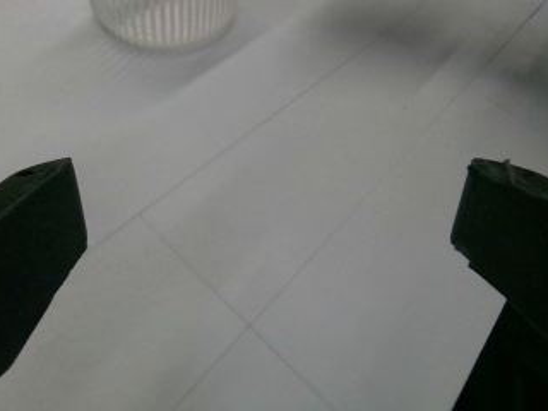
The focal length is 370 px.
I'm checking: the spot at pixel (184,88) further than 13 centimetres from the camera? -> yes
Could you estimate how far the spot at pixel (327,230) is from the camera? Roughly is fine. Say it as you would aloud. -> twenty-five centimetres
Camera-wise, the spot at pixel (132,141) or the spot at pixel (518,293), which is closer? -> the spot at pixel (518,293)
Is the spot at pixel (180,242) further back in the scene than the spot at pixel (526,177)? -> yes
